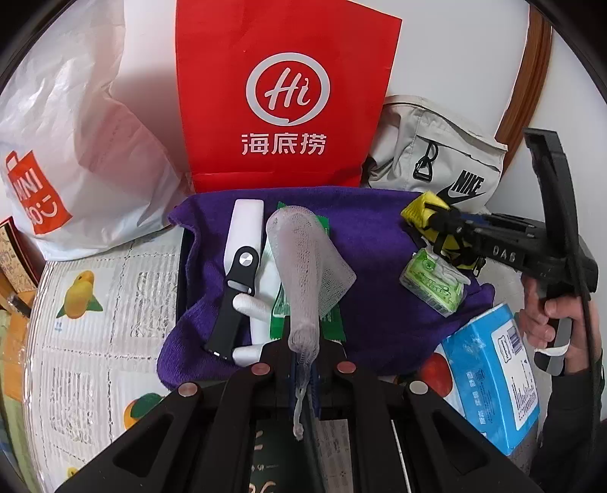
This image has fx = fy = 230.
* **point [212, 275] depth value (centimetres):** 21.2
* **point [383, 318] depth value (centimetres):** 22.3
* **point [186, 209] depth value (centimetres):** 22.5
* **point [150, 208] depth value (centimetres):** 22.0
* **point [422, 134] depth value (centimetres):** 26.5
* **point [236, 107] depth value (centimetres):** 19.2
* **point [261, 436] camera distance (centimetres):** 10.3
* **point [383, 318] distance from point [422, 134] (centimetres):** 26.4
